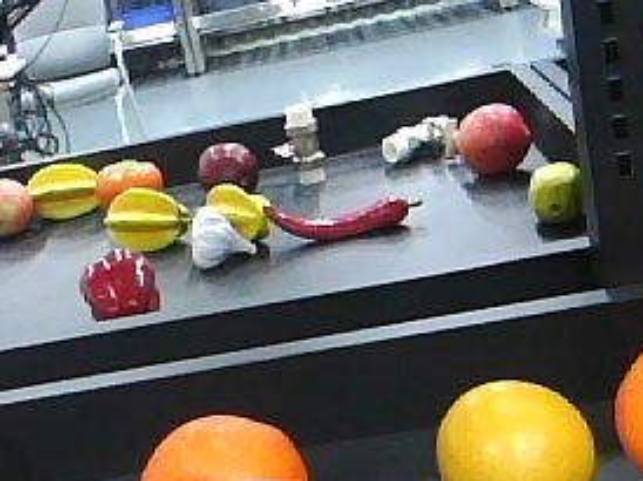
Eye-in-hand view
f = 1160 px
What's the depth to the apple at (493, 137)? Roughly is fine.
1.27 metres

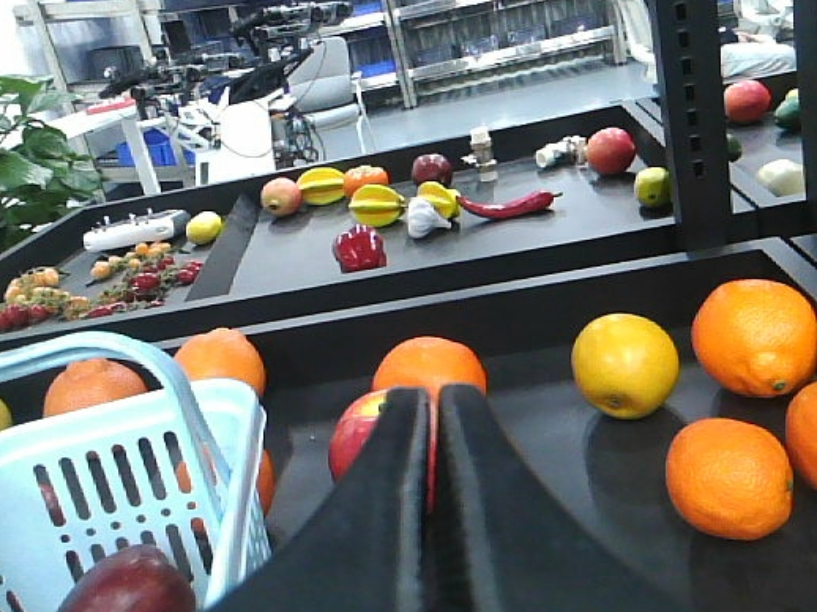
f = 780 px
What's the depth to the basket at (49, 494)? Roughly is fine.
0.51 metres

